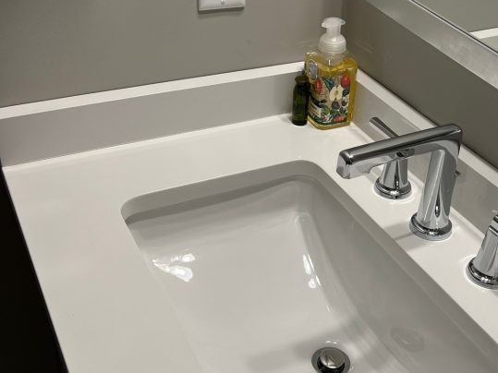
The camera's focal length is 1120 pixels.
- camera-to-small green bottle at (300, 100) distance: 1.61 meters.
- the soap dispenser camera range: 1.57 meters.
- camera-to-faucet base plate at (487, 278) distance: 1.36 meters.
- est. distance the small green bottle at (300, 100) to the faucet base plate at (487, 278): 0.41 meters.
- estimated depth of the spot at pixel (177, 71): 1.55 meters.
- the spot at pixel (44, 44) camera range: 1.44 meters.
